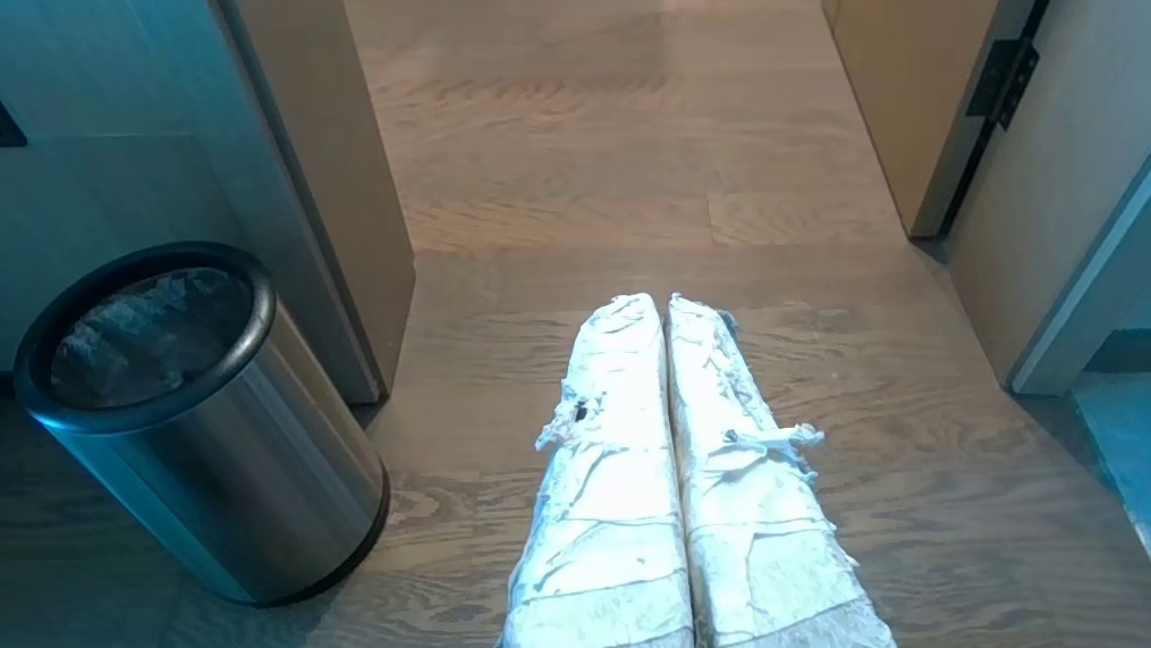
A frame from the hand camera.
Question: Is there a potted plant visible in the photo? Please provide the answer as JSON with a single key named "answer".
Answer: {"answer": "no"}

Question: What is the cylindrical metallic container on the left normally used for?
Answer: It is normally used for collecting rubbish.

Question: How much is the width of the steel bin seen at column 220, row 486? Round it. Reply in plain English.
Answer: For the steel bin seen at column 220, row 486, the width is 21 centimeters.

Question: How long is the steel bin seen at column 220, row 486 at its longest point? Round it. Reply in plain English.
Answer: Measured end to end, the steel bin seen at column 220, row 486 is approximately 39 centimeters.

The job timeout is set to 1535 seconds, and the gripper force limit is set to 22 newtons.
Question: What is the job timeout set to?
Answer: The job timeout is set to 1535 seconds.

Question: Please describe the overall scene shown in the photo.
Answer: The photo looks down at a wood-grain floor leading through a doorway, with a hinged door on the right. A cylindrical metallic container with a dark rim stands on the left beside a panelled surface. Two pale, roughly wrapped gripper fingers extend into the view from the bottom edge.

